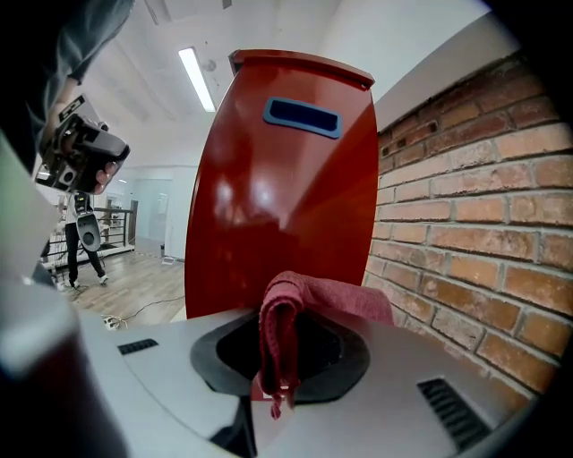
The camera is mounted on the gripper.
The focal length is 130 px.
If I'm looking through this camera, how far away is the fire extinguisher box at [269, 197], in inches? It's roughly 4.4 in from the lens.
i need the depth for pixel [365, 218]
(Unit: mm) Its depth is about 123 mm.
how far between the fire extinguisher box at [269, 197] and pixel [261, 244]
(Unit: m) Roughly 0.041 m.
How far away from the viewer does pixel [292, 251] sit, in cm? I'd say 11.9 cm.
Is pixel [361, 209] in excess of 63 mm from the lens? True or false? true
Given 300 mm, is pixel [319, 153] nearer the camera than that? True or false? true
